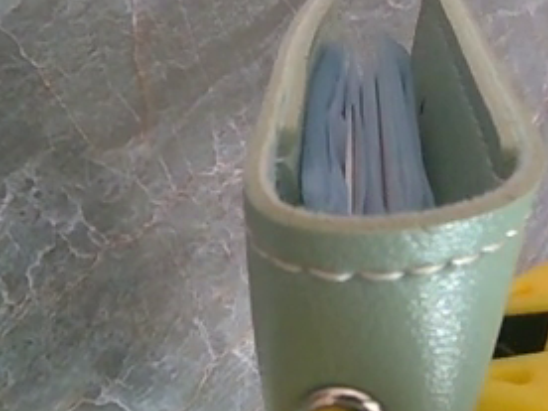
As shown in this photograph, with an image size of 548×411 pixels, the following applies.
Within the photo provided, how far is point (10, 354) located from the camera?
148 millimetres

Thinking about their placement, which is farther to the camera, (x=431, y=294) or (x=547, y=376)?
(x=547, y=376)

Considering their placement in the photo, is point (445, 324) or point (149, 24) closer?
point (445, 324)

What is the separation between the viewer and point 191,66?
0.172 metres

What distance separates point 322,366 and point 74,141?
0.363 feet

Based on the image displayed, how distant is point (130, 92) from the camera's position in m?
0.161

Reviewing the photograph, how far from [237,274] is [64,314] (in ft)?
0.149

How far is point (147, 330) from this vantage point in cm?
17.0

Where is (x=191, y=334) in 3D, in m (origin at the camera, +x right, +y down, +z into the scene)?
(-0.018, 0.029, 0.179)

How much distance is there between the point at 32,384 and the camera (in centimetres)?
15.2

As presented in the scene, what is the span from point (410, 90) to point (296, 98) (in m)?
0.024

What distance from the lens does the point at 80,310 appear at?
0.517 feet

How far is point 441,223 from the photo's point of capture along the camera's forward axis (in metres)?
0.049

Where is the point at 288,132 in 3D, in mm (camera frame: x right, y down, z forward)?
(1, -6, 69)

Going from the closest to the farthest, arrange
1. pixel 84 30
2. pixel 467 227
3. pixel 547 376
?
1. pixel 467 227
2. pixel 547 376
3. pixel 84 30

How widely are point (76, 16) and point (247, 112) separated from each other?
48 mm

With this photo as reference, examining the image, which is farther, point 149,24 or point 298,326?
point 149,24

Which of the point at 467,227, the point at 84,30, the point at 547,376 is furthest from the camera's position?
the point at 84,30

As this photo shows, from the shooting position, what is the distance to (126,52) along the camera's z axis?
0.524 feet

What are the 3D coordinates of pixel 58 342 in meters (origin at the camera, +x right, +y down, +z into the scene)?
(-0.041, 0.026, 0.155)

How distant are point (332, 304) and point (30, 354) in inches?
4.45

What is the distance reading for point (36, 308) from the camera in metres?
0.151

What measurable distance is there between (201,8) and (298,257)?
131 mm
